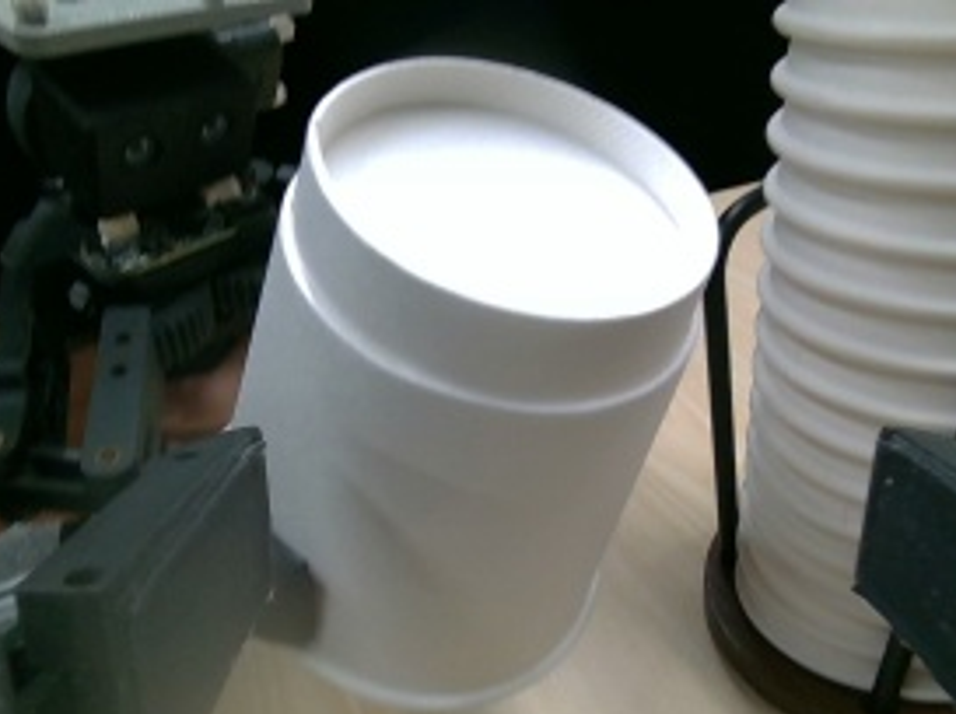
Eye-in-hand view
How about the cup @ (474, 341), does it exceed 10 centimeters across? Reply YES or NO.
NO
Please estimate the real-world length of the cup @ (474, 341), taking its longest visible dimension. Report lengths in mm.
112 millimeters end to end.
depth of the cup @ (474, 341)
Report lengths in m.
I'd estimate 0.090 meters.
